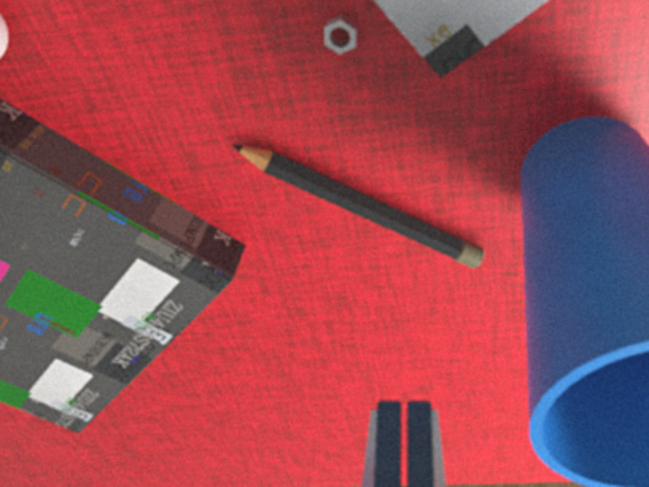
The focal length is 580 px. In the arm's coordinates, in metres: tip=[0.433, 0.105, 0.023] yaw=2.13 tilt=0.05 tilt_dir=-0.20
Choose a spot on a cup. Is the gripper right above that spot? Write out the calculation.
Cup: at (641, 293)
Spot straight below the gripper: (416, 142)
Error right in the image ≈ 0.051 m
Error up in the image ≈ 0.019 m, ignoring height (the point only appears below the landing spot because of the viewpoint)
Image right, in the arm's axes = (cos(yaw), sin(yaw)) = (cos(2.13), sin(2.13)) = (-0.531, 0.848)
Image up, in the arm's axes = (-sin(yaw), cos(yaw)) = (-0.848, -0.531)
Move = error right · image right + error up · image up = 0.051 · (-0.531, 0.848) + 0.019 · (-0.848, -0.531) = (-0.043, 0.033) m
New position = tip + move = (0.433, 0.105) + (-0.043, 0.033) = (0.390, 0.138) m
Length of the move = √((-0.043)² + 0.033²) = 0.054 m
Lined up (within 0.02 m)? 0.054 ≥ 0.02, so no
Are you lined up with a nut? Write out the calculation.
Nut: at (345, 26)
Spot straight below the gripper: (416, 142)
Error right in the image ≈ -0.023 m
Error up in the image ≈ 0.045 m
Image right, in the arm's axes = (cos(yaw), sin(yaw)) = (cos(2.13), sin(2.13)) = (-0.531, 0.848)
Image up, in the arm's axes = (-sin(yaw), cos(yaw)) = (-0.848, -0.531)
Move = error right · image right + error up · image up = -0.023 · (-0.531, 0.848) + 0.045 · (-0.848, -0.531) = (-0.026, -0.043) m
New position = tip + move = (0.433, 0.105) + (-0.026, -0.043) = (0.407, 0.062) m
Length of the move = √((-0.026)² + (-0.043)²) = 0.050 m
Lined up (within 0.02 m)? 0.050 ≥ 0.02, so no
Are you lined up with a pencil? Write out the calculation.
Pencil: at (363, 206)
Spot straight below the gripper: (416, 142)
Error right in the image ≈ -0.019 m
Error up in the image ≈ -0.023 m
Image right, in the arm's axes = (cos(yaw), sin(yaw)) = (cos(2.13), sin(2.13)) = (-0.531, 0.848)
Image up, in the arm's axes = (-sin(yaw), cos(yaw)) = (-0.848, -0.531)
Move = error right · image right + error up · image up = -0.019 · (-0.531, 0.848) + (-0.023) · (-0.848, -0.531) = (0.030, -0.004) m
New position = tip + move = (0.433, 0.105) + (0.030, -0.004) = (0.463, 0.101) m
Length of the move = √(0.030² + (-0.004)²) = 0.030 m
Lined up (within 0.02 m)? 0.030 ≥ 0.02, so no
